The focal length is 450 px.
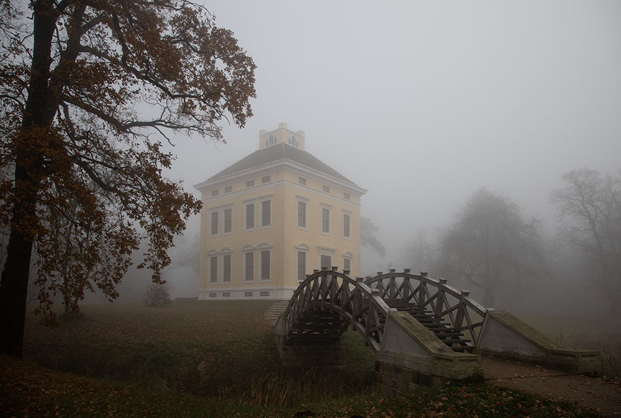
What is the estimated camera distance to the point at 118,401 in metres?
9.98

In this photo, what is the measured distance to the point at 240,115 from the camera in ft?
47.0

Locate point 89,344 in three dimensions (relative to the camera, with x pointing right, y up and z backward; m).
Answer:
(-8.41, -5.16, -16.97)

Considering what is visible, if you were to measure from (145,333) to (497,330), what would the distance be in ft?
47.0

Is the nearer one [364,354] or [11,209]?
[11,209]

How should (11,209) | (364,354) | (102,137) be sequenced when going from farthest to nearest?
(364,354)
(102,137)
(11,209)

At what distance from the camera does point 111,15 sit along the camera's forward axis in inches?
541

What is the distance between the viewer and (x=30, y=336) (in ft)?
55.8

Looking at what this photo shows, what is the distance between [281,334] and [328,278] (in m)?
11.2

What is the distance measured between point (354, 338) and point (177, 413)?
1250cm

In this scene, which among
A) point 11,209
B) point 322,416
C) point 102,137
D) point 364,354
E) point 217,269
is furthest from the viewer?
point 217,269

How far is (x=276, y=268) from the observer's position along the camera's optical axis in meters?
31.1

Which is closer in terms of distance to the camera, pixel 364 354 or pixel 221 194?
pixel 364 354

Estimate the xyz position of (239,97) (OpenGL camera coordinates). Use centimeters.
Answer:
(-226, 356, -1417)

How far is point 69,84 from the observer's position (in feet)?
37.3

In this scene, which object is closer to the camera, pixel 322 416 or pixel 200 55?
pixel 322 416

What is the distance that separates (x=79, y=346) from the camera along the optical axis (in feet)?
54.1

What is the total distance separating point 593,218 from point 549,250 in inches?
397

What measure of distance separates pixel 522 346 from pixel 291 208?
22323mm

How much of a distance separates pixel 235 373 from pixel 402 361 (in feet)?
26.3

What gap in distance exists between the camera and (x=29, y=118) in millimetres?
11781

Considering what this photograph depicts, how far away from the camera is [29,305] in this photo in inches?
1191

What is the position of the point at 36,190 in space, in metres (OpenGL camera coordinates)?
(-6.50, 0.43, -10.56)
